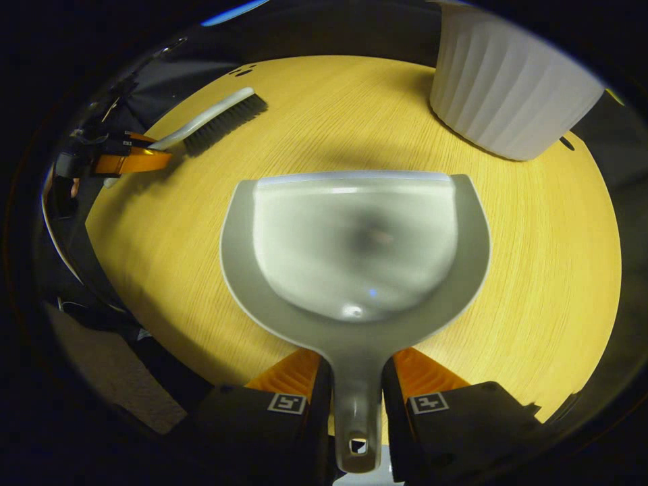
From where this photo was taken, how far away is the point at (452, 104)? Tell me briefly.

About 17 cm.

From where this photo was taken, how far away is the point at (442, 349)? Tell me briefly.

About 14 cm.

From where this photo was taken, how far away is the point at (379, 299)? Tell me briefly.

About 15 cm.

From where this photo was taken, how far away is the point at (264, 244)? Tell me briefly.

About 18 cm.

